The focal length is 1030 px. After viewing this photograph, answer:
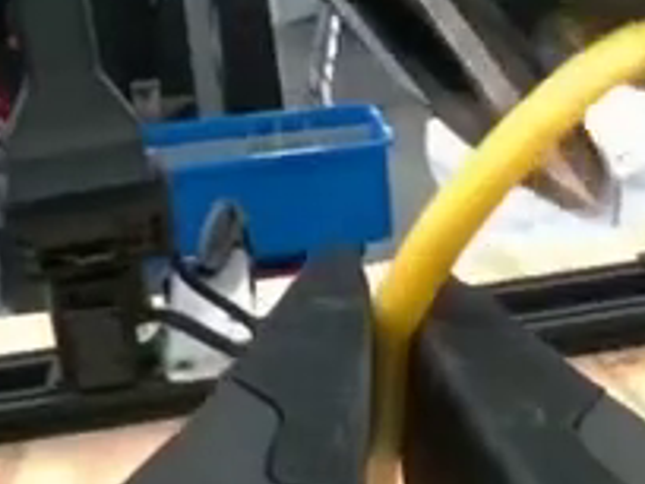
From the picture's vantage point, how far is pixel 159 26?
2770 mm

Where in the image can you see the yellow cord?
(437, 251)

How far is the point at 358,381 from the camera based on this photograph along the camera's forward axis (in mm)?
79

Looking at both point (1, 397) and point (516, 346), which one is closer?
point (516, 346)

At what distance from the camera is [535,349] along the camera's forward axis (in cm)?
8.5

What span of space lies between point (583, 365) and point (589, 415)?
0.501 metres

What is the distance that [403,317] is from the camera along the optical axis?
94 millimetres

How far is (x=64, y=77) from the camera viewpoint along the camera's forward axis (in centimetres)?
49.7

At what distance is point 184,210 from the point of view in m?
1.893

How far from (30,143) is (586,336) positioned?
12.26 inches

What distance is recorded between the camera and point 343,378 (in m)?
0.078

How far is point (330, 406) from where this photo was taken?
0.073 metres

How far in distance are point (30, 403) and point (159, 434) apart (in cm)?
7.2

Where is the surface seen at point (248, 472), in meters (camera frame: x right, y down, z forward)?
(-0.005, 0.014, 0.064)

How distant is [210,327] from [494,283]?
17.4 centimetres

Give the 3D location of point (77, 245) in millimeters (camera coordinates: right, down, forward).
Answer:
(-124, 1, 518)

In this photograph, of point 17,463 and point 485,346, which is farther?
point 17,463
